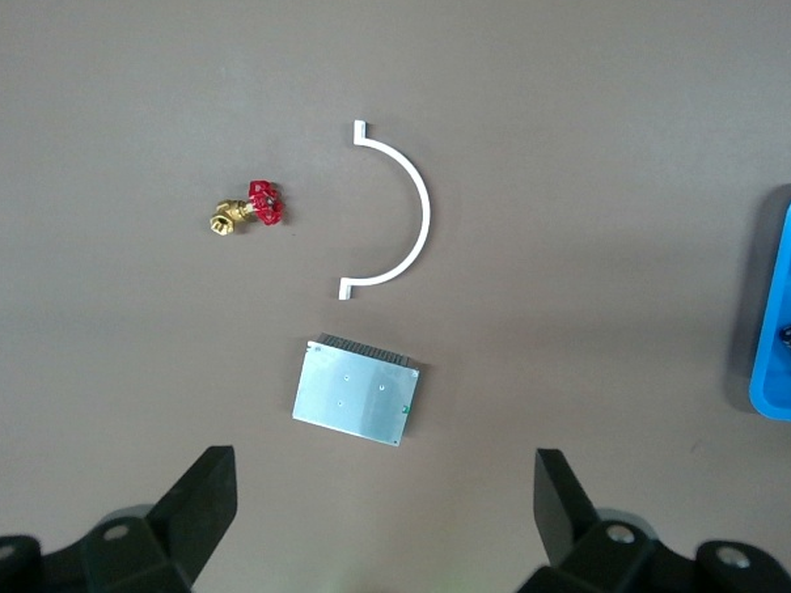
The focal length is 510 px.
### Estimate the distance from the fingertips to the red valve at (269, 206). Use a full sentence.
The distance separating the red valve at (269, 206) from the fingertips is 17.1 inches.

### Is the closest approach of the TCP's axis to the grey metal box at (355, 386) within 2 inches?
no

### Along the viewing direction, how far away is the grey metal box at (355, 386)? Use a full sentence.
The scene depth at the grey metal box at (355, 386) is 22.8 inches.

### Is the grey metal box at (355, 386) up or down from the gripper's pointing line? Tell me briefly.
Go down.

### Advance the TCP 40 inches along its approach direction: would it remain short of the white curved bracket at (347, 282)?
no

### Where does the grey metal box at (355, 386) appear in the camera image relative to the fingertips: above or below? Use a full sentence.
In the camera image, the grey metal box at (355, 386) is above the fingertips.

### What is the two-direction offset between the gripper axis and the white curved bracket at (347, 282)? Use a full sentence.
The planar move that aligns the end effector with the white curved bracket at (347, 282) is 2.7 inches left and 1.1 inches up.

